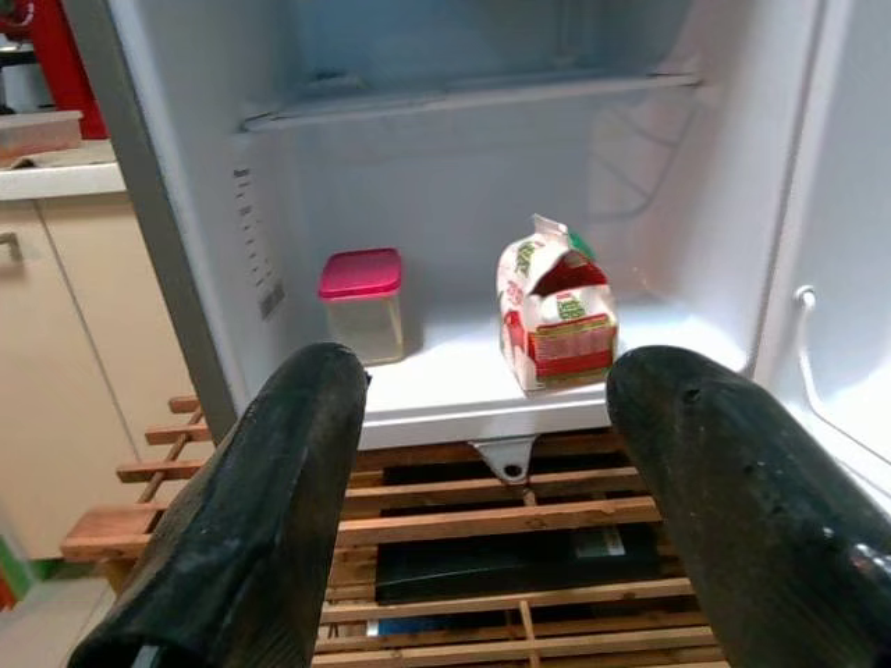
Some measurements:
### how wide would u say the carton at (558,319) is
8 cm

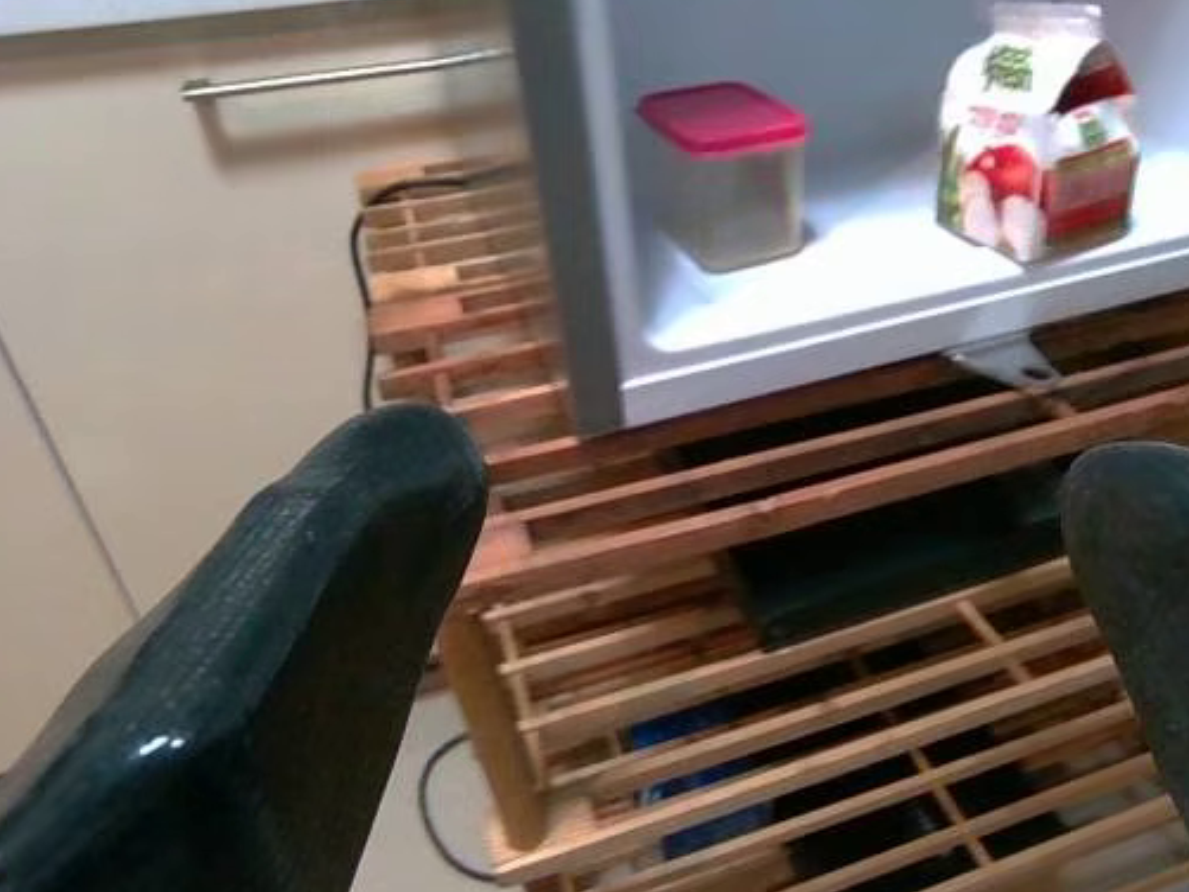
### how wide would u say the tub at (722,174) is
7 cm

